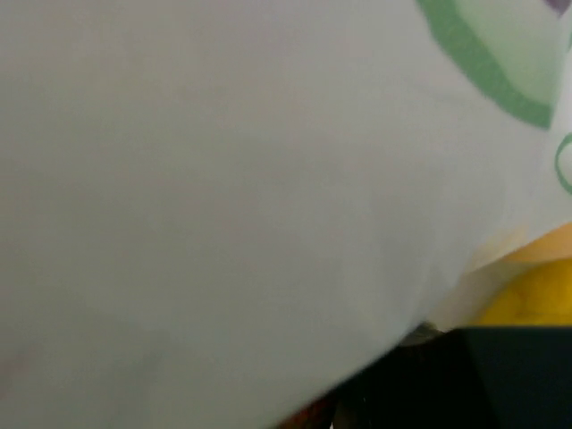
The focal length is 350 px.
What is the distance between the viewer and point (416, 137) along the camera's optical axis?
6.95 inches

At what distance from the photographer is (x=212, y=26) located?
0.560 feet

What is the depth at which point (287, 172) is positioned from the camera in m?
0.17

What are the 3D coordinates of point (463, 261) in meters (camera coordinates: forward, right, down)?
(0.174, 0.087, 0.022)

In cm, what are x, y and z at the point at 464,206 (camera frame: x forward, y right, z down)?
(17.5, 8.8, -0.6)

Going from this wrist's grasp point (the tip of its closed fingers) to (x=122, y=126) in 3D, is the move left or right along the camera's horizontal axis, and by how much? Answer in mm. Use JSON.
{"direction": "left", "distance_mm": 71}

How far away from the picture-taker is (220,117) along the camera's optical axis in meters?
0.17

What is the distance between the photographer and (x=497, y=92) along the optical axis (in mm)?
171

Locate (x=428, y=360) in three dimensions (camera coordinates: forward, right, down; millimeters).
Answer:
(40, 16, 16)

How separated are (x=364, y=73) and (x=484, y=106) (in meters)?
0.06

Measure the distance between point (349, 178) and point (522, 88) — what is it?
0.304ft

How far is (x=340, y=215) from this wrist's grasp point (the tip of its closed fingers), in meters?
0.05

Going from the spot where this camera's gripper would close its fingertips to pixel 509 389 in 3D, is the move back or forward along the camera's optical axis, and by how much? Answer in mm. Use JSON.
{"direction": "back", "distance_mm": 119}

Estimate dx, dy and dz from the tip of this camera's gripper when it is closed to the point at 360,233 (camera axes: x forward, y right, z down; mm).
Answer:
(30, 42, -11)

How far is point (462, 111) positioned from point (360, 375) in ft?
0.52

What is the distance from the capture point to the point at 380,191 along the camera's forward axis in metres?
0.18

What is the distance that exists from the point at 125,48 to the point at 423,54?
0.14m

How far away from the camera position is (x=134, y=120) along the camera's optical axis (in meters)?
0.16

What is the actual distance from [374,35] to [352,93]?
0.03 metres

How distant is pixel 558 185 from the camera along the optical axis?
6.53 inches

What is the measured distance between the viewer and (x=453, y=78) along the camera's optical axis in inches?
6.84

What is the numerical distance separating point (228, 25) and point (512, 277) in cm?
17.9
